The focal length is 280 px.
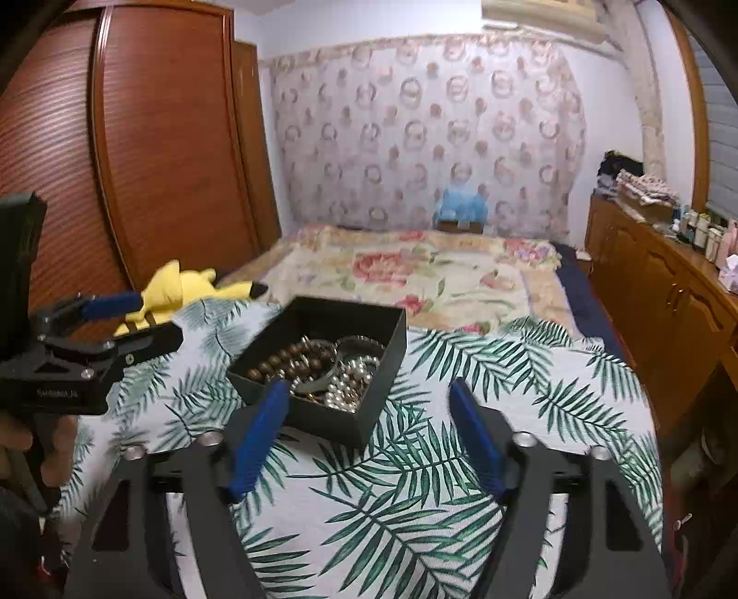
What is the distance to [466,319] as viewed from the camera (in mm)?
796

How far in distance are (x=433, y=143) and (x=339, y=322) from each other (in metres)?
1.875

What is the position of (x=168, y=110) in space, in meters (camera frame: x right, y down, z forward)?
(-0.771, -0.777, 0.681)

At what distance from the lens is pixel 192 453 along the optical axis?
0.203 feet

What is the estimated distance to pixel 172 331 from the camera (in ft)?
0.456

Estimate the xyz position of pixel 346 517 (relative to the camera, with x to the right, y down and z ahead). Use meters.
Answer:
(-0.015, 0.150, 0.166)

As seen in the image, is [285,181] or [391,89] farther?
[285,181]

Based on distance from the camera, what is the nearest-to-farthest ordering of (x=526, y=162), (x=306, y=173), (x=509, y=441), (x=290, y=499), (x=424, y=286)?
1. (x=509, y=441)
2. (x=290, y=499)
3. (x=424, y=286)
4. (x=526, y=162)
5. (x=306, y=173)

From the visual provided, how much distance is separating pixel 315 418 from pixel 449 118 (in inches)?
79.58

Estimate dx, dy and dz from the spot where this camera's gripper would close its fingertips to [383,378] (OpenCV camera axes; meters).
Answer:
(0.013, 0.019, 0.100)

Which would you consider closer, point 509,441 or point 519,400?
point 509,441

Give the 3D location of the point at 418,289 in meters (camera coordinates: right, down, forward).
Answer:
(0.177, -0.076, 0.973)

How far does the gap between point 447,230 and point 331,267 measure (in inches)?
37.72

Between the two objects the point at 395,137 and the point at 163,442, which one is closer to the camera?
the point at 163,442

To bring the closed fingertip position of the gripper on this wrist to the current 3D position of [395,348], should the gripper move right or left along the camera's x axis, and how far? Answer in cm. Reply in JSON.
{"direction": "right", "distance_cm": 2.5}

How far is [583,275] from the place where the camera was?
0.955m

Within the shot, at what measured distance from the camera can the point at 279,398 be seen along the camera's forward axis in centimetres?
10.4

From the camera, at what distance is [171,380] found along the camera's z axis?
0.294 meters

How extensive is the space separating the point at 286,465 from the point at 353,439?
2.52 inches

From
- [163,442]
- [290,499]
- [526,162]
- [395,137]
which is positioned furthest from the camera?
[395,137]

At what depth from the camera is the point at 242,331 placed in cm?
36.6

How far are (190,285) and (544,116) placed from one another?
2147 mm

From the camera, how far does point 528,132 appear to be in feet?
4.549

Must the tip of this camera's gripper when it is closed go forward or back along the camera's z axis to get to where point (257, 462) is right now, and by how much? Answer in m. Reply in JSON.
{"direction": "back", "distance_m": 0.054}

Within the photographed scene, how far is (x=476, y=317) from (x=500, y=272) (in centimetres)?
35.6

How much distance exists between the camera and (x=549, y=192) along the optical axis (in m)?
1.542

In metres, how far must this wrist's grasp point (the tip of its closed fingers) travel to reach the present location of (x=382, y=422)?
0.122
